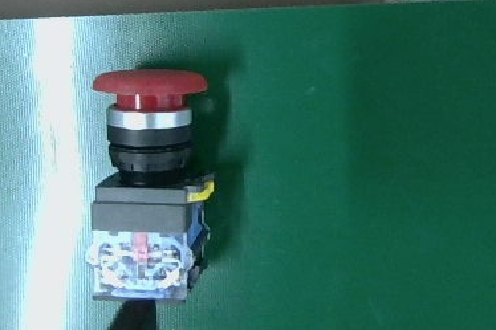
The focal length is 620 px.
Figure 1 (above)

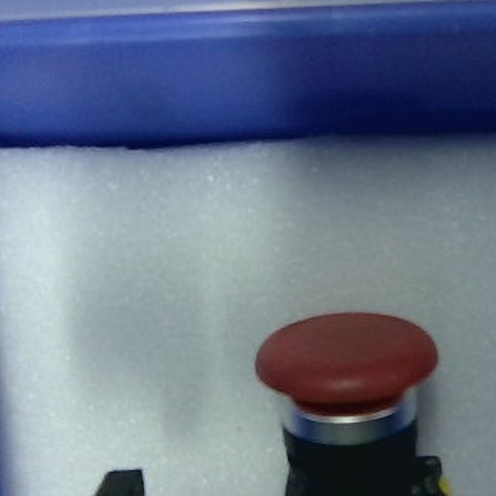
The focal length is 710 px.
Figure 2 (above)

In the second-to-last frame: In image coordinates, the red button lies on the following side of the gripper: left.
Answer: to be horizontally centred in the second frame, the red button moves left.
